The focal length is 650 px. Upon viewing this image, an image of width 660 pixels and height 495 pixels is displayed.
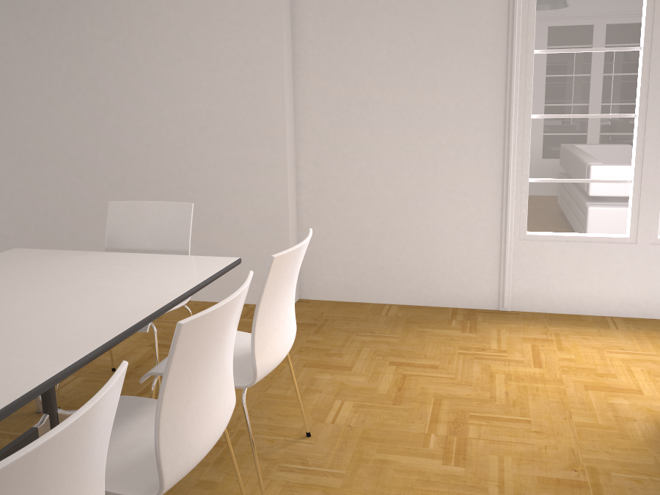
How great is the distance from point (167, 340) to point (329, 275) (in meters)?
1.25

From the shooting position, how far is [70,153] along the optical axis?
4761mm

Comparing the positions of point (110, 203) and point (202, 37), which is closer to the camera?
point (110, 203)

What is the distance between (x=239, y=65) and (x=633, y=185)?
2.65m

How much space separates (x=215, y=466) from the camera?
8.61 feet

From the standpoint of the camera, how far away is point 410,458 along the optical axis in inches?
104

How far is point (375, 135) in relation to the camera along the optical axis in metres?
4.37

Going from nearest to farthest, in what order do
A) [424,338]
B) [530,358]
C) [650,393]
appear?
[650,393] → [530,358] → [424,338]

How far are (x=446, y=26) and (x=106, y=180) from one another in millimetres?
2622

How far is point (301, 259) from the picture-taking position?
2.46 metres

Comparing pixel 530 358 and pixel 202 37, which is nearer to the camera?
pixel 530 358

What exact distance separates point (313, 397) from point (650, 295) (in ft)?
7.83

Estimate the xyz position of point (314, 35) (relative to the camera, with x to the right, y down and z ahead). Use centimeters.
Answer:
(-10, -142, 432)

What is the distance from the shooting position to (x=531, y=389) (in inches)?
127

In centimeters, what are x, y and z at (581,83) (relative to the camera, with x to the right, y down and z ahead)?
(158, -103, 403)

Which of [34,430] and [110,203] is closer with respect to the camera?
[34,430]

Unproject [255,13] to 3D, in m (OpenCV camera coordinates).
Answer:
(-0.48, -1.52, 4.20)

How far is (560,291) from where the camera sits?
4.30 m

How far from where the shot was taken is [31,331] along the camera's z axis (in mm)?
2082

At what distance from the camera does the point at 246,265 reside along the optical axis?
15.1 feet

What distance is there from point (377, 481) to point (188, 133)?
286 cm

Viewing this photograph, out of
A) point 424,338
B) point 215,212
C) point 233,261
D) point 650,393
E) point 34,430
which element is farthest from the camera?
point 215,212

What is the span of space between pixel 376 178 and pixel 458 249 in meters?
0.74
